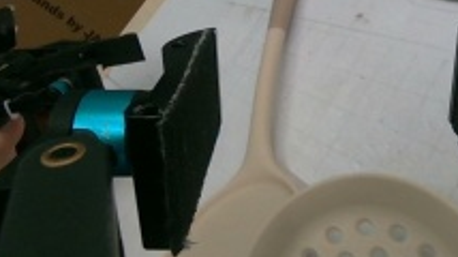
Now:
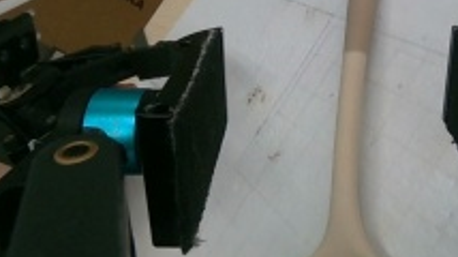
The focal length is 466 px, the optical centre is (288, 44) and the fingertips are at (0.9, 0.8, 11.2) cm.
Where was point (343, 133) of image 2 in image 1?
[262, 86]
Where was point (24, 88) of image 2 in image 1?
[1, 67]
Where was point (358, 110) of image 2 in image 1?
[275, 70]
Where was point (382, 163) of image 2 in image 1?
[292, 111]
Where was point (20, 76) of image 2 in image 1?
out of view
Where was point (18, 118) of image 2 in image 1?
out of view
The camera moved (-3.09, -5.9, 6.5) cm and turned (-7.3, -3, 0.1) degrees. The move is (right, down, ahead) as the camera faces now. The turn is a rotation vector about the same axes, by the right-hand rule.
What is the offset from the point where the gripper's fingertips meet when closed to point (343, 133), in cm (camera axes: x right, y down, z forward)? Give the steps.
Match in image 1: (262, 86)
Lens distortion: small
Without the rotation = (262, 86) rotated by (7.3, 3, -0.1) degrees = (287, 26)
Parallax in y = 26 - 133 = -107 px
Pixels from centre = 26 - 44 = -18 px
Depth = (focal length * move down - pixels from centre * move ahead) / parallax = (466 * (-5.9) - (-18) * 6.5) / (-107) = (-2749.4 - (-117)) / (-107) = -2632.4 / (-107) = 24.6 cm
Right of the camera = (x - centre x) * depth / focal length = (343 - 288) * 24.6 / 466 = 2.9 cm
Down from the camera = (y - centre y) * depth / focal length = (133 - 44) * 24.6 / 466 = 4.7 cm
From the fingertips = (right, down, depth) - fingertips = (2.9, 4.7, 24.6) - (0.9, 0.8, 11.2) = (2.0, 3.9, 13.4) cm
Would the fingertips close on that exact spot? no
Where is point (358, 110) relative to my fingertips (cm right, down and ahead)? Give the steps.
Match in image 1: (275, 70)
Lens distortion: small
Without the rotation = (275, 70) rotated by (7.3, 3, -0.1) degrees = (299, 11)
Parallax in y = 11 - 110 = -99 px
Pixels from centre = 11 - 44 = -33 px
Depth = (focal length * move down - pixels from centre * move ahead) / parallax = (466 * (-5.9) - (-33) * 6.5) / (-99) = (-2749.4 - (-214.5)) / (-99) = -2534.9 / (-99) = 25.6 cm
Right of the camera = (x - centre x) * depth / focal length = (358 - 288) * 25.6 / 466 = 3.8 cm
Down from the camera = (y - centre y) * depth / focal length = (110 - 44) * 25.6 / 466 = 3.6 cm
From the fingertips = (right, down, depth) - fingertips = (3.8, 3.6, 25.6) - (0.9, 0.8, 11.2) = (2.9, 2.8, 14.4) cm
Would the fingertips close on that exact spot? no
